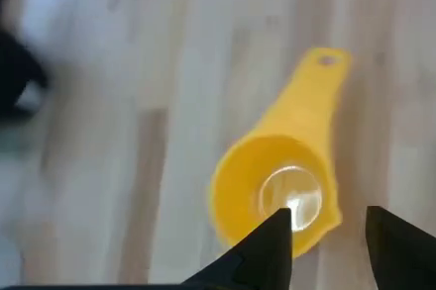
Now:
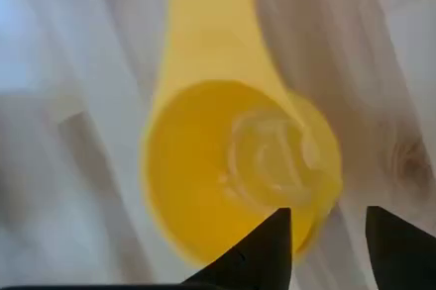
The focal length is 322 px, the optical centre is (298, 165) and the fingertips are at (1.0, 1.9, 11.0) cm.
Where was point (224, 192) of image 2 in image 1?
[249, 206]
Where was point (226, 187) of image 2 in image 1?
[251, 203]
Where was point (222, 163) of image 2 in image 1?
[256, 187]
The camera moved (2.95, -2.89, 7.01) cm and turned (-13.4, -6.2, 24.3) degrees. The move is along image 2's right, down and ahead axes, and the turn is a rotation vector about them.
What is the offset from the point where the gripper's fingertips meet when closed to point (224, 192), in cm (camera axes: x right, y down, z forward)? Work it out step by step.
In image 1: (249, 206)
Lens distortion: small
Without the rotation = (249, 206) rotated by (13.4, 6.2, -24.3) degrees = (289, 142)
Shift in x = 289 - 224 = 65 px
Pixels from centre = 289 - 298 = -9 px
Depth = (focal length * move right - pixels from centre * move ahead) / shift = (322 * 2.95 - (-9) * 7.01) / 65 = (949.9 - (-63.09)) / 65 = 1012.99 / 65 = 15.6 cm
Right of the camera = (x - centre x) * depth / focal length = (224 - 298) * 15.6 / 322 = -3.6 cm
Down from the camera = (y - centre y) * depth / focal length = (192 - 165) * 15.6 / 322 = 1.3 cm
Offset = (right, down, depth) - fingertips = (-3.6, 1.3, 15.6) - (1.0, 1.9, 11.0) = (-4.6, -0.6, 4.6) cm
Between the fingers? no
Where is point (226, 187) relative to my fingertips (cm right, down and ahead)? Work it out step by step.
In image 1: (251, 203)
Lens distortion: small
Without the rotation = (251, 203) rotated by (13.4, 6.2, -24.3) degrees = (289, 138)
Shift in x = 289 - 226 = 63 px
Pixels from centre = 289 - 298 = -9 px
Depth = (focal length * move right - pixels from centre * move ahead) / shift = (322 * 2.95 - (-9) * 7.01) / 63 = (949.9 - (-63.09)) / 63 = 1012.99 / 63 = 16.1 cm
Right of the camera = (x - centre x) * depth / focal length = (226 - 298) * 16.1 / 322 = -3.6 cm
Down from the camera = (y - centre y) * depth / focal length = (187 - 165) * 16.1 / 322 = 1.1 cm
Offset = (right, down, depth) - fingertips = (-3.6, 1.1, 16.1) - (1.0, 1.9, 11.0) = (-4.6, -0.8, 5.1) cm
Between the fingers? no
